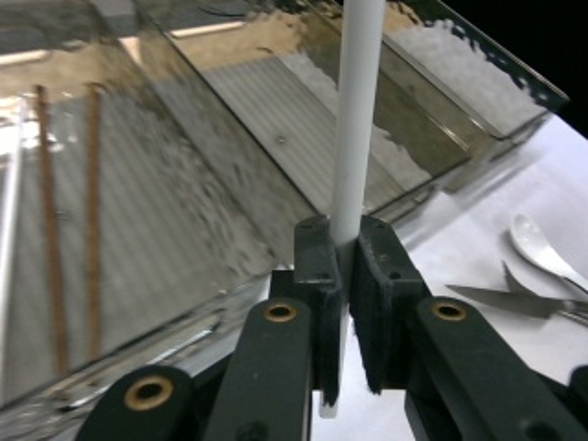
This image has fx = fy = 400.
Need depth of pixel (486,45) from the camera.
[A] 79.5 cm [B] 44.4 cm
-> [B] 44.4 cm
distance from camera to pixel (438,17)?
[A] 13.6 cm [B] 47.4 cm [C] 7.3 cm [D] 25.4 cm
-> [B] 47.4 cm
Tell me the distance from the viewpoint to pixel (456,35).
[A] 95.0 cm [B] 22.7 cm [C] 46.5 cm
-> [C] 46.5 cm
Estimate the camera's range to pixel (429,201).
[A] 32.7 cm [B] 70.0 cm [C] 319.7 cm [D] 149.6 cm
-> [A] 32.7 cm
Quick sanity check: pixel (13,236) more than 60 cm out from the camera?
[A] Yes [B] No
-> [B] No
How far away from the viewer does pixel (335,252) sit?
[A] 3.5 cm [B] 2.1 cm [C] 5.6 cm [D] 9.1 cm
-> [D] 9.1 cm
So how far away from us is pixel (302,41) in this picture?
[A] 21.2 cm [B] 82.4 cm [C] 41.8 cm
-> [C] 41.8 cm
